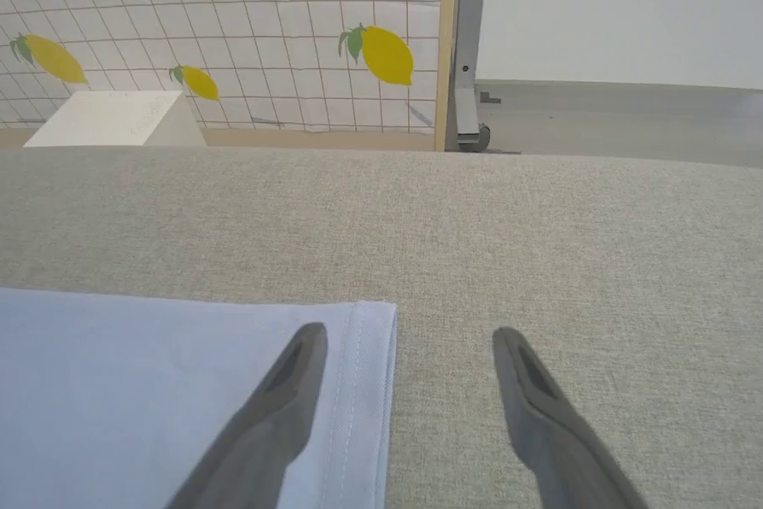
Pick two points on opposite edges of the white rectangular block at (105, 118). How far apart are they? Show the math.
True size ≈ 25.0 cm
Opposite edges: (48, 118), (194, 118)
Size in the image = 194 − 48 = 146 px
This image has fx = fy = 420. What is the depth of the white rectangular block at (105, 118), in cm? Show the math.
Depth = focal length × true size / size in the image = 420 × 25.0 / 146 = 71.9 cm
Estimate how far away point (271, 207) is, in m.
0.24
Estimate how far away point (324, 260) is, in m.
0.21
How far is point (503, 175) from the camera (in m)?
0.27
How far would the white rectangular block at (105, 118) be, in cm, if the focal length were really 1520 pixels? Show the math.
Depth = focal length × true size / size in the image = 1520 × 25.0 / 146 = 260.3 cm
